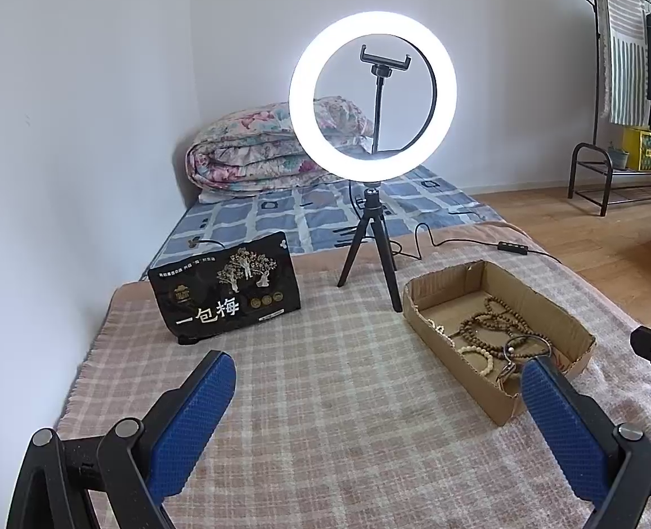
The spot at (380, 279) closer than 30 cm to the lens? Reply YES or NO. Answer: NO
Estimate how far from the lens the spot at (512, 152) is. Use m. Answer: 1.854 m
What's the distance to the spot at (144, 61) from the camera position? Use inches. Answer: 34.8 in
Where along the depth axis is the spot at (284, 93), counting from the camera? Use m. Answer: 1.579 m
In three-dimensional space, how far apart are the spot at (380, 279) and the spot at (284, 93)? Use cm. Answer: 131.2 cm
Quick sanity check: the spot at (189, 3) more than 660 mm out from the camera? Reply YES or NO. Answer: YES
